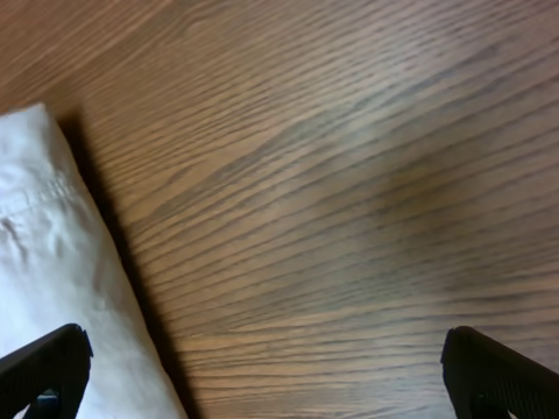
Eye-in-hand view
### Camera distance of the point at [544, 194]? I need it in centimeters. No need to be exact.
20 cm

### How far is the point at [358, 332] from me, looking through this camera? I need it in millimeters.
242 mm

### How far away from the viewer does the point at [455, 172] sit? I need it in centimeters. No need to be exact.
21 cm

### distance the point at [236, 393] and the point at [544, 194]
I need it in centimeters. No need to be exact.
24 cm

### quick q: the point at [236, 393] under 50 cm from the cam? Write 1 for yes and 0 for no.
1

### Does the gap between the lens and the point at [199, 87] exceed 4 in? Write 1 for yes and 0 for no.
1

